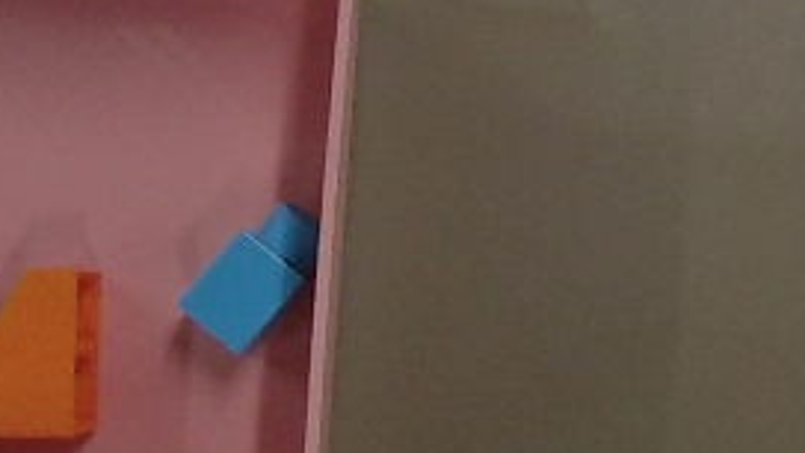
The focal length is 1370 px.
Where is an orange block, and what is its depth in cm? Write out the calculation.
Pixel: (25, 386)
Endpoints: (11, 297), (11, 439)
Size in pixels = 439 − 297 = 142 px
True size ≈ 5.2 cm
Distance = focal length × true size / size in pixels = 1370 × 5.2 / 142 = 50.2 cm
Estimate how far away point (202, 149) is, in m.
0.553
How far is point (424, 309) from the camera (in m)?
0.554
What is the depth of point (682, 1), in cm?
58.0
